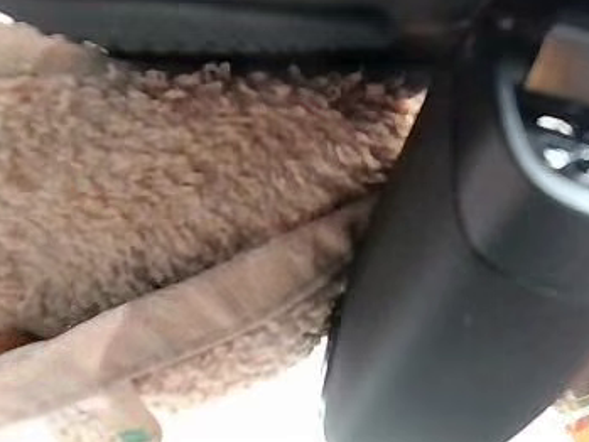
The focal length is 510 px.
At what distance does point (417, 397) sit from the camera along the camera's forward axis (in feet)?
0.25

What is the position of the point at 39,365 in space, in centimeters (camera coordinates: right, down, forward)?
(-4.6, 2.6, 9.5)

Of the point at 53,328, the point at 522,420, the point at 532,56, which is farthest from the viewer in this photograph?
the point at 53,328

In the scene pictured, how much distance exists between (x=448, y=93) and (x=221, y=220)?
0.04 metres

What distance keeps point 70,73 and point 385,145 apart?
0.169 ft

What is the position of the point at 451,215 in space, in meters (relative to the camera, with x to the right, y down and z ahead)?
(0.019, -0.001, 0.060)

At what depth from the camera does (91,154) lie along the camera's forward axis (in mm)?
83

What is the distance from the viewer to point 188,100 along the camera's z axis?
0.08m

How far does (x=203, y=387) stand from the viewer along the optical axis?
0.295ft

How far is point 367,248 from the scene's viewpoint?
7.8cm

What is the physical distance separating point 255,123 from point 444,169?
0.100 feet

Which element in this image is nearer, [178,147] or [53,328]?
[178,147]

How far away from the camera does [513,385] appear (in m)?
0.07

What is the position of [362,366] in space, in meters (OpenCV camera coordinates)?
(0.011, 0.023, 0.080)

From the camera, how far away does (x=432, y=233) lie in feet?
0.21

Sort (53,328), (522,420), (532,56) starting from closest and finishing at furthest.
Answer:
1. (532,56)
2. (522,420)
3. (53,328)

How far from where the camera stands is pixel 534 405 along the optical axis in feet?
0.24

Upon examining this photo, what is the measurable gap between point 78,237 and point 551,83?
7.5 cm

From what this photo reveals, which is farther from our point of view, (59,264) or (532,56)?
(59,264)

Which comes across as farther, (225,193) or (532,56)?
(225,193)

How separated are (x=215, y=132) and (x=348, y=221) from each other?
0.98 inches

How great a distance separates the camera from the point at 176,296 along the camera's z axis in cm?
8.4

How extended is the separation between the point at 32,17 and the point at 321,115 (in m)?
0.04
